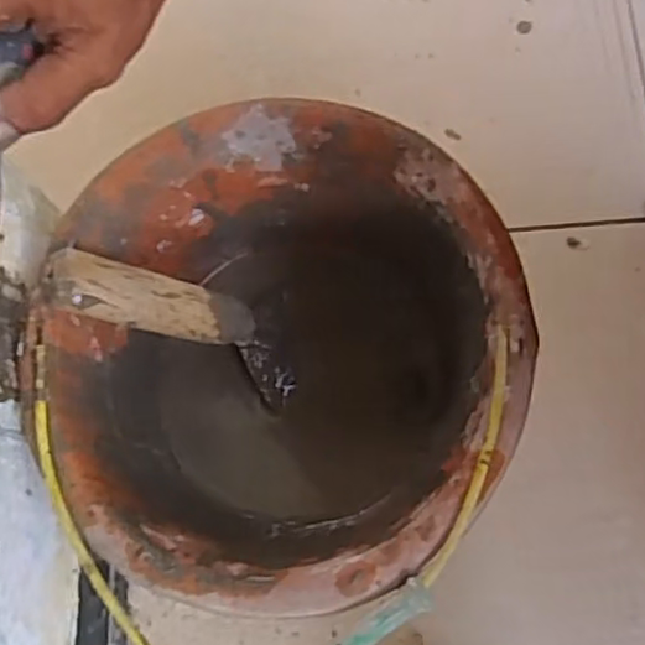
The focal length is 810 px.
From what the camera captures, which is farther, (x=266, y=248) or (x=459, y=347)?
(x=266, y=248)

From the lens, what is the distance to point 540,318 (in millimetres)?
644

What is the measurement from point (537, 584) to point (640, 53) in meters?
0.470

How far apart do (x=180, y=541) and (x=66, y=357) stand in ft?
0.407

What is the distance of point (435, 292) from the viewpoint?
0.542 m

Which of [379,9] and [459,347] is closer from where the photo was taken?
[459,347]

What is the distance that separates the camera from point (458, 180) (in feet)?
1.534

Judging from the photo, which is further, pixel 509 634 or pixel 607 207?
pixel 607 207

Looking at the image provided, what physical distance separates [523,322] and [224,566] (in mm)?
207

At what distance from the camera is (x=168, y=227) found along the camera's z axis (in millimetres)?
536

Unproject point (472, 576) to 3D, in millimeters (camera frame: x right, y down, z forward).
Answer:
(111, 188, 590)

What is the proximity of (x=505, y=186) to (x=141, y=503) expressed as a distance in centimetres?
39.9

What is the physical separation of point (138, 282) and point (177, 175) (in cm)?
8.0

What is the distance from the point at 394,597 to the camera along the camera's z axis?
0.407 metres

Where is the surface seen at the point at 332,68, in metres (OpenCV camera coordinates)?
(0.010, -0.223, 0.719)

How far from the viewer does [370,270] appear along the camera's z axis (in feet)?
1.993

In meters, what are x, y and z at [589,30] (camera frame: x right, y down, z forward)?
(0.240, -0.262, 0.717)

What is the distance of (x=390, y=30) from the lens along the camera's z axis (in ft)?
2.383

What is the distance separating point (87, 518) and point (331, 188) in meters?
0.262

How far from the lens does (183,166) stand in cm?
49.9

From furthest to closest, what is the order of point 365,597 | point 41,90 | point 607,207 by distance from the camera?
point 607,207 → point 365,597 → point 41,90

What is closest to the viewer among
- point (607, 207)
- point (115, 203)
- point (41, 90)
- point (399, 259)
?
point (41, 90)

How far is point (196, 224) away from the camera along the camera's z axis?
0.552 m
